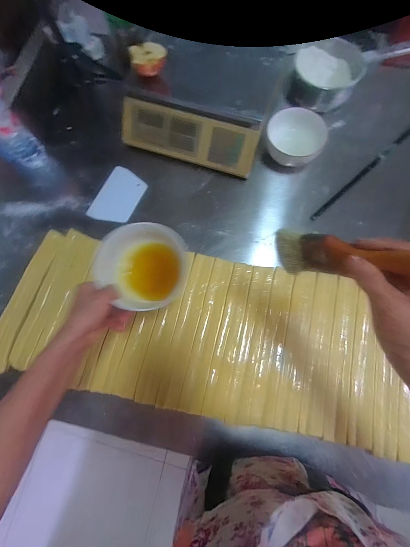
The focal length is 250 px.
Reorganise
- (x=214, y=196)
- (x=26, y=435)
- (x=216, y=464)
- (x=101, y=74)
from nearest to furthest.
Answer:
(x=26, y=435), (x=216, y=464), (x=214, y=196), (x=101, y=74)

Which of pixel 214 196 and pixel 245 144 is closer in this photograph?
pixel 245 144

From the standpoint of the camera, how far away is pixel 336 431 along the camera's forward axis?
1.507 feet

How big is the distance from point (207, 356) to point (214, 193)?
0.388 metres

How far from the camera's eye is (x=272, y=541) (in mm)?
192

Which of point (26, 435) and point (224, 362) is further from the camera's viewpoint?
point (224, 362)

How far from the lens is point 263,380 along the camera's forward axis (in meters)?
0.487

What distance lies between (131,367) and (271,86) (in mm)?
689

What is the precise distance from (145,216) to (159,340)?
0.297 meters

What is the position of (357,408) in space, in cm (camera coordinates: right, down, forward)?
(29.1, 25.7, 46.9)

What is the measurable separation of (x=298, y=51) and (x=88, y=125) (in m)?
0.602

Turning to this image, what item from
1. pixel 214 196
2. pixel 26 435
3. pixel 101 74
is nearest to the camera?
pixel 26 435

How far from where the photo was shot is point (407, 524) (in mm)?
453

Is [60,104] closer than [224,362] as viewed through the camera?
No

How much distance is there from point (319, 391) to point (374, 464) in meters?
0.144

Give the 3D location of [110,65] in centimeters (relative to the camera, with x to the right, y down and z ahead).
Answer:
(-29.5, -64.8, 76.7)

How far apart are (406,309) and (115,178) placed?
0.632 m

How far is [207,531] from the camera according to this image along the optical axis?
0.750 feet

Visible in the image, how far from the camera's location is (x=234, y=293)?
0.535 m

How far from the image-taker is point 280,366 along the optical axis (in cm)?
49.4

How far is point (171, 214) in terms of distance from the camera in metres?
0.603

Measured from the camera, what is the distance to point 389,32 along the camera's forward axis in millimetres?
1684

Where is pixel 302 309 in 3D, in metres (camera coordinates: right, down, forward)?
(0.207, 0.076, 0.524)
